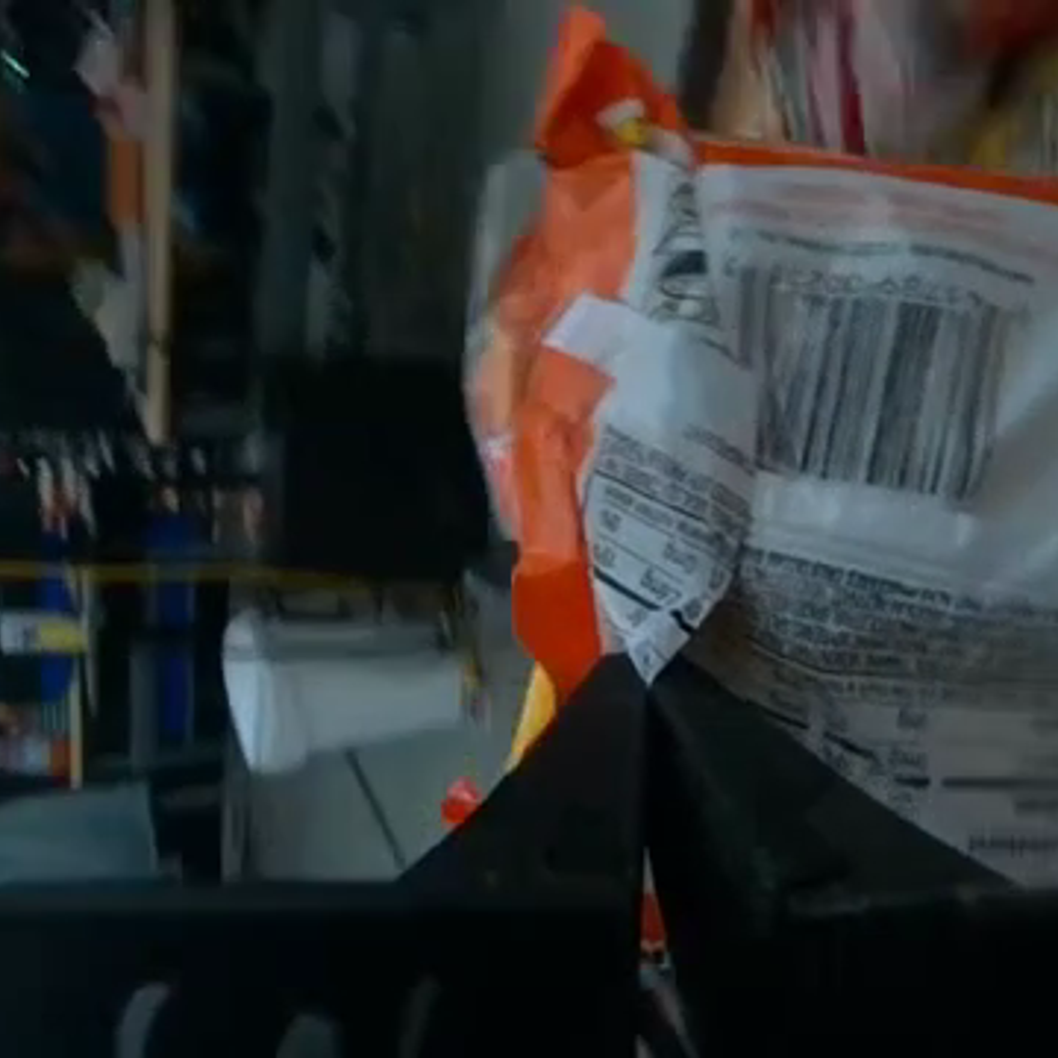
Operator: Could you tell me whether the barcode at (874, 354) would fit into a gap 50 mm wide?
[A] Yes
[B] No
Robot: A
